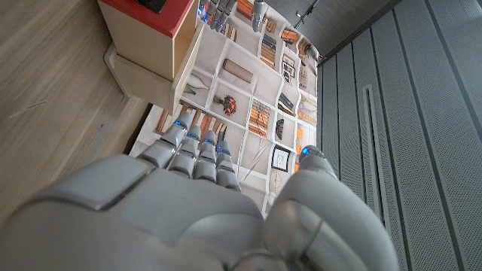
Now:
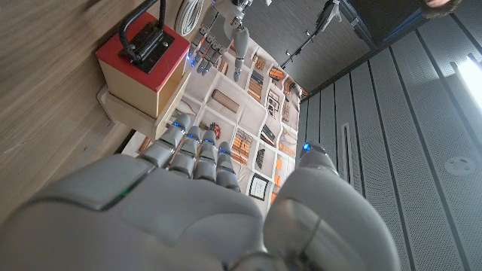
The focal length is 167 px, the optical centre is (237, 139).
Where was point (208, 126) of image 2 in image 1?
[223, 99]
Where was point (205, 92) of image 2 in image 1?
[216, 62]
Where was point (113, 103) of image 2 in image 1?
[123, 66]
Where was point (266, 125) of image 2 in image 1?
[283, 93]
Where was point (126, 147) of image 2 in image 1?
[143, 127]
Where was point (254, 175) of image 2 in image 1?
[275, 147]
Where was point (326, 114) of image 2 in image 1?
[344, 79]
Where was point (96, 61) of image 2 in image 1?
[96, 5]
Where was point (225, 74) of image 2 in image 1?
[235, 41]
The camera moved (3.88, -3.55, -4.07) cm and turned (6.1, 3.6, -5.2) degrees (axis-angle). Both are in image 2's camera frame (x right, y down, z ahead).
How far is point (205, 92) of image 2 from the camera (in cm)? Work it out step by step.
In image 1: (216, 62)
Lens distortion: small, but non-square pixels can throw off triangulation
Depth: about 85.8 cm
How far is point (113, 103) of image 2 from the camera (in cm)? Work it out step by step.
In image 1: (123, 66)
Lens distortion: small, but non-square pixels can throw off triangulation
Depth: about 31.6 cm
